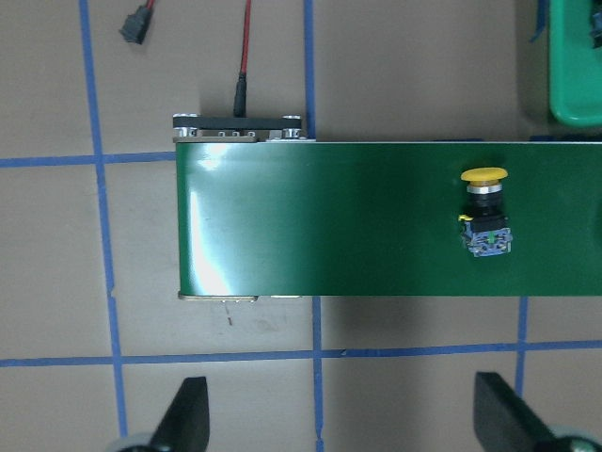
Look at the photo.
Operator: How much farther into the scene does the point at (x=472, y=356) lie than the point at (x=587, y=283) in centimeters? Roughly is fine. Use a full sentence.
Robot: The distance from the camera to the point at (x=472, y=356) exceeds that to the point at (x=587, y=283) by 9 cm.
